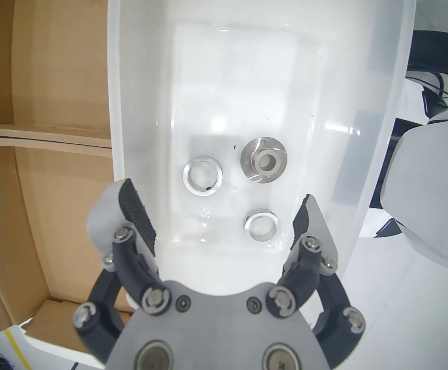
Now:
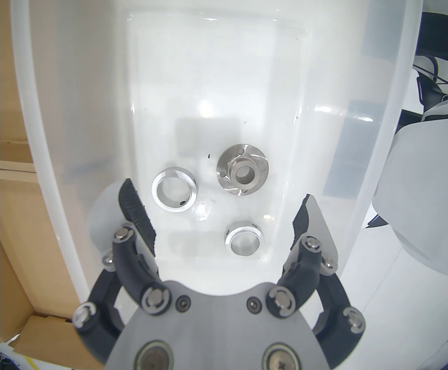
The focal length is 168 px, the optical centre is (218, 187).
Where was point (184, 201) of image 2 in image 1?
[210, 187]
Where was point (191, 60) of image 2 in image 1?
[224, 65]
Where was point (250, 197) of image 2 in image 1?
[268, 185]
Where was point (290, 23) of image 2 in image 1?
[307, 38]
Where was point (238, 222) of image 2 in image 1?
[257, 209]
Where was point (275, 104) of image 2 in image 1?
[293, 104]
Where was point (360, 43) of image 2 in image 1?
[366, 54]
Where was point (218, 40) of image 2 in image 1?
[247, 49]
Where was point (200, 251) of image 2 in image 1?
[220, 236]
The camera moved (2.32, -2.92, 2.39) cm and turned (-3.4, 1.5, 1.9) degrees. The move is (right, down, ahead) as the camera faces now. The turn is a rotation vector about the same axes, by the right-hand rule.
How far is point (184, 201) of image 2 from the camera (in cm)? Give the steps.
In image 1: (210, 187)
Lens distortion: small
With the camera's turn undone = (210, 187) rotated by (3.4, -1.5, -1.9) degrees = (205, 177)
Shift in y = 177 - 201 = -24 px
Pixels from centre = 177 - 187 = -10 px
Depth = (focal length * move down - pixels from centre * move ahead) / shift = (168 * (-2.92) - (-10) * 2.39) / (-24) = (-490.56 - (-23.9)) / (-24) = -466.66 / (-24) = 19.4 cm
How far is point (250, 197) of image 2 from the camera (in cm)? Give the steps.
In image 1: (268, 185)
Lens distortion: small
With the camera's turn undone = (268, 185) rotated by (3.4, -1.5, -1.9) degrees = (263, 173)
Shift in y = 173 - 197 = -24 px
Pixels from centre = 173 - 187 = -14 px
Depth = (focal length * move down - pixels from centre * move ahead) / shift = (168 * (-2.92) - (-14) * 2.39) / (-24) = (-490.56 - (-33.46)) / (-24) = -457.1 / (-24) = 19.0 cm
